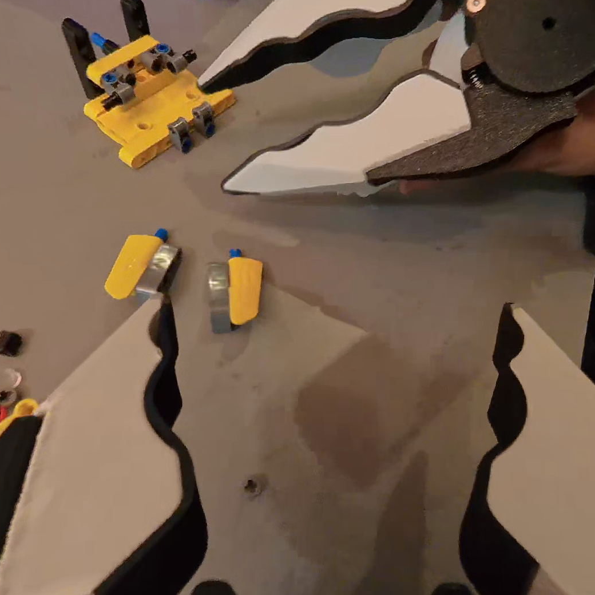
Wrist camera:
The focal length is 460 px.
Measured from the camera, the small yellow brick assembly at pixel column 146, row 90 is ten inches away.
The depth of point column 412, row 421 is seven inches.
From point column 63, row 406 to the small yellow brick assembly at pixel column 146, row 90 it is eight inches.
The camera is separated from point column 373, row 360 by eight inches.
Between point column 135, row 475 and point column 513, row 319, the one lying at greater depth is point column 513, row 319.
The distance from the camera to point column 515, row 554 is two inches.
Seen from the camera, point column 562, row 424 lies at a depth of three inches.
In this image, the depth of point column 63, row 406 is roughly four inches.
